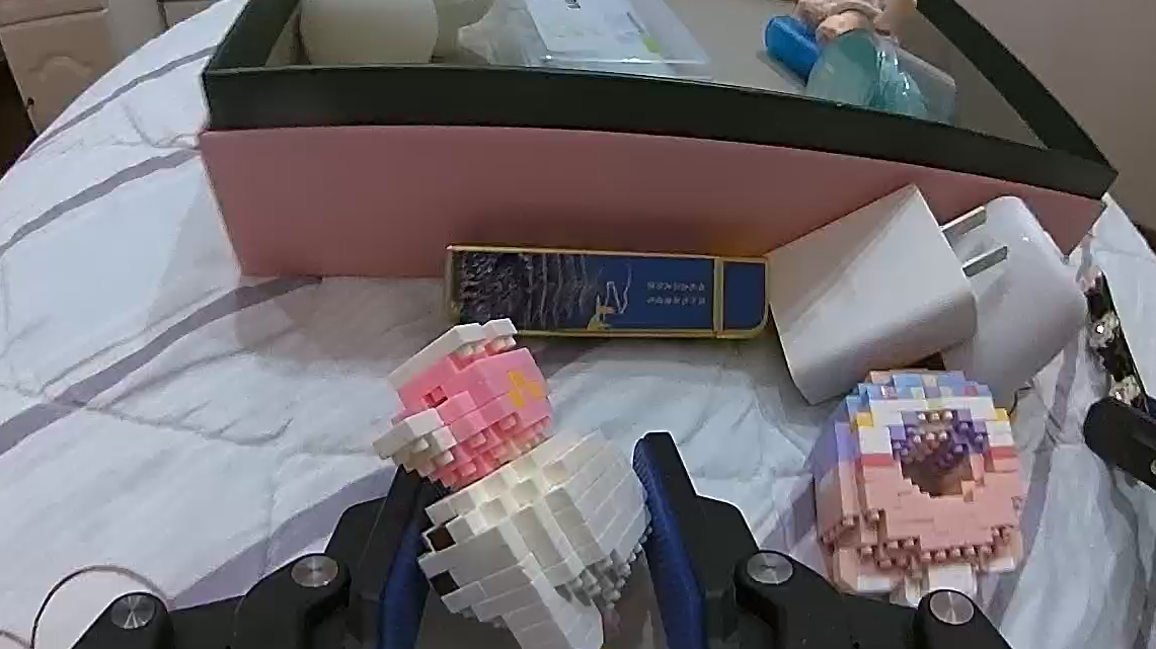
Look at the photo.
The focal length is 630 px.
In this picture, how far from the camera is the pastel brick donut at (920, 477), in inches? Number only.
4.3
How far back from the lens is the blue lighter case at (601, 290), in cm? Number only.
14.1
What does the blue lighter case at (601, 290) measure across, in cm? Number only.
1.9
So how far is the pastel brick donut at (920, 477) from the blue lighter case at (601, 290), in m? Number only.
0.083
